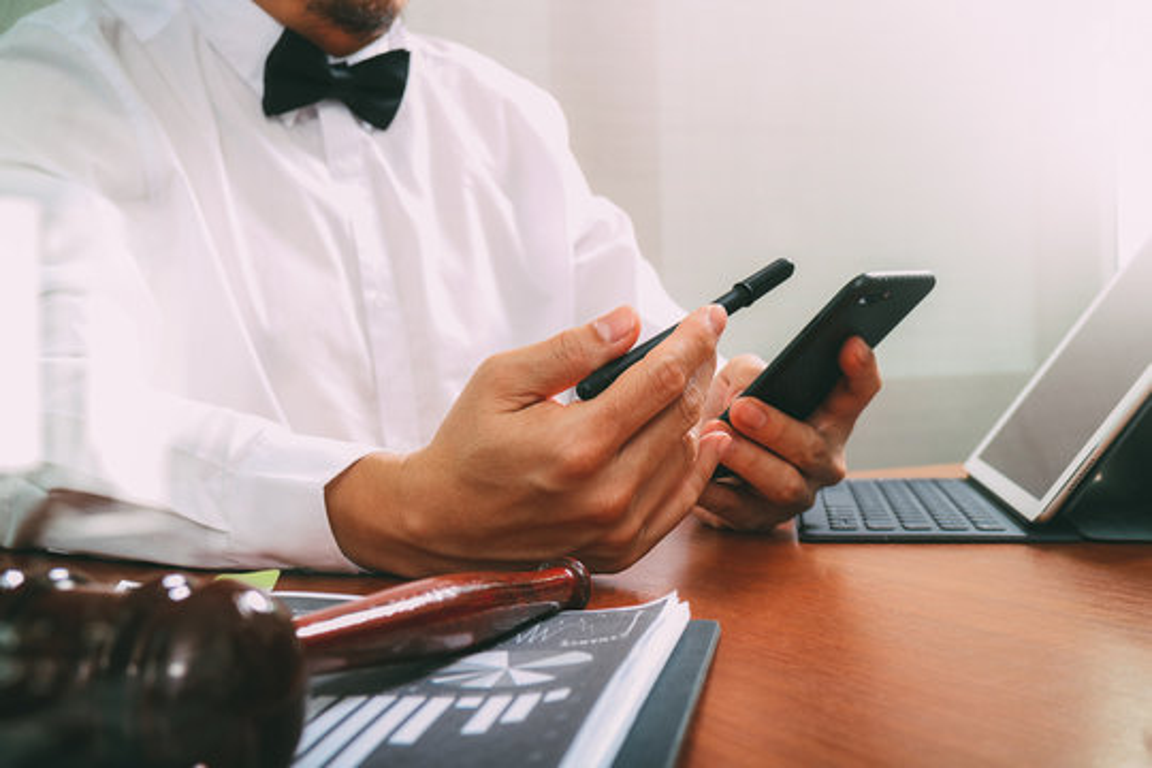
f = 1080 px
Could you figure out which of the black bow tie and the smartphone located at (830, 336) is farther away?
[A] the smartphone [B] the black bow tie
[B] the black bow tie
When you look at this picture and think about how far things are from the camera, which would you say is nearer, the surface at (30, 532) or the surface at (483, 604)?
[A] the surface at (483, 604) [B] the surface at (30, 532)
[A] the surface at (483, 604)
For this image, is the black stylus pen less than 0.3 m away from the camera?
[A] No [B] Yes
[A] No
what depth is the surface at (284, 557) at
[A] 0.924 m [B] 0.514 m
[B] 0.514 m
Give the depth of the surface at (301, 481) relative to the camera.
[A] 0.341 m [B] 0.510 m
[B] 0.510 m
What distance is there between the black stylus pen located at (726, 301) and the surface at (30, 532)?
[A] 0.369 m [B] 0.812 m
[A] 0.369 m
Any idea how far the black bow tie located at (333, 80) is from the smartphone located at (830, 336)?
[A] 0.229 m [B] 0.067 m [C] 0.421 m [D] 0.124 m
[C] 0.421 m
